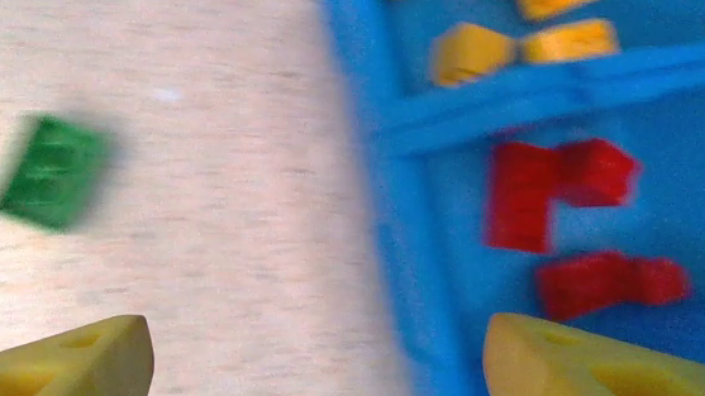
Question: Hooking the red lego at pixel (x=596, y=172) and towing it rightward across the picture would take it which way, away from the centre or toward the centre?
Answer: away from the centre

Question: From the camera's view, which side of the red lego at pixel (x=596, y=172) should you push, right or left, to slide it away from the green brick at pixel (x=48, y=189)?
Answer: left

